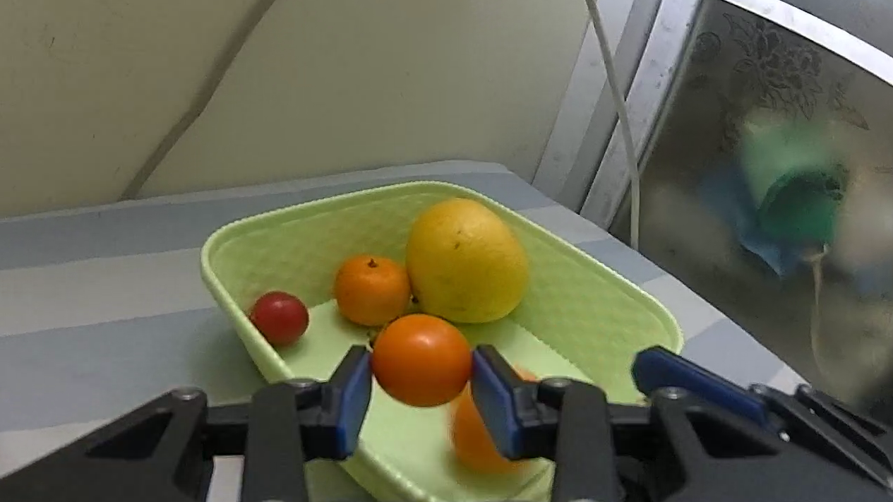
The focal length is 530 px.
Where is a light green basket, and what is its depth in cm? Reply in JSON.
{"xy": [641, 301], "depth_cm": 24.4}
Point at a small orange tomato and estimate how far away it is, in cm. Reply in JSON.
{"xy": [421, 360], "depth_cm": 14.6}
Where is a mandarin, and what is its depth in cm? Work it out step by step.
Location: (371, 289)
Edges: (333, 288), (410, 296)
Size in the image = √((410 - 333)² + (296 - 288)²) = 77 px
Real size ≈ 3.7 cm
Depth = focal length × real size / size in the image = 530 × 3.7 / 77 = 25.5 cm
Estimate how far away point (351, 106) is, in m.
0.394
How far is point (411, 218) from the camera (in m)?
0.292
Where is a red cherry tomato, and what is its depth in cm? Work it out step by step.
Location: (277, 316)
Edges: (262, 296), (299, 338)
Size in the image = √((299 - 262)² + (338 - 296)²) = 56 px
Real size ≈ 2.5 cm
Depth = focal length × real size / size in the image = 530 × 2.5 / 56 = 23.7 cm
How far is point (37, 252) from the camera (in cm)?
24.2
